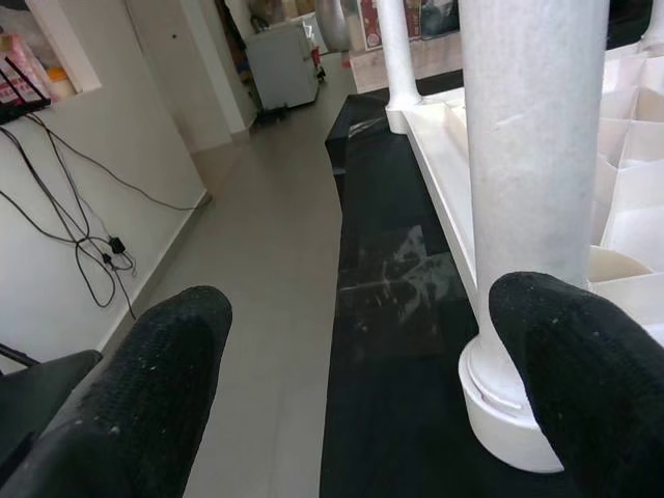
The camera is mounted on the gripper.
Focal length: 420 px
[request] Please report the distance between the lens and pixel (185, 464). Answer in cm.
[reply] Its depth is about 7.2 centimetres.
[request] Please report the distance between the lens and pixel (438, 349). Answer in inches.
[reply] About 10.7 inches from the camera.
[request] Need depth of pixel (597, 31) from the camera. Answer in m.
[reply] Approximately 0.111 metres.
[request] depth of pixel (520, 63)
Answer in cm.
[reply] Estimated at 11.5 centimetres.
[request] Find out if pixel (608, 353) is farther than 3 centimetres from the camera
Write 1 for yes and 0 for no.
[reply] 1
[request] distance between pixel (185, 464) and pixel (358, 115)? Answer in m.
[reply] 0.788 metres or so.
